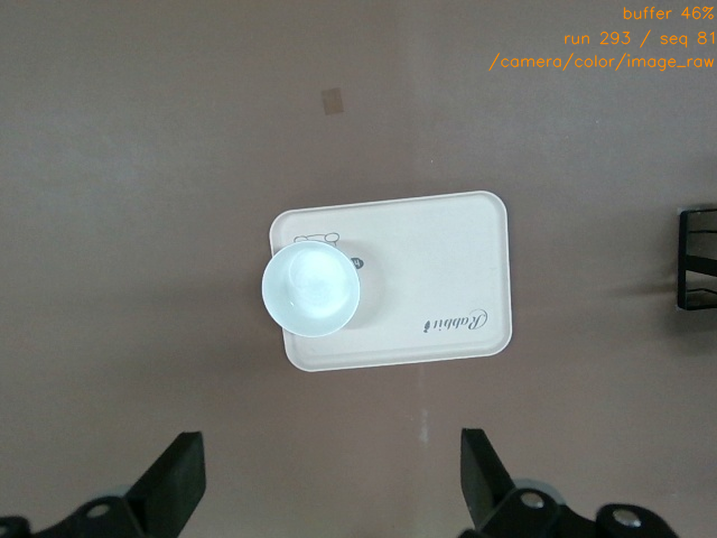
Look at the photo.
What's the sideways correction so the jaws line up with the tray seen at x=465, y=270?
For the tray seen at x=465, y=270: 0.146 m right.
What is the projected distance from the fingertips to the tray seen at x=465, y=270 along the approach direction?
Approximately 0.413 m.
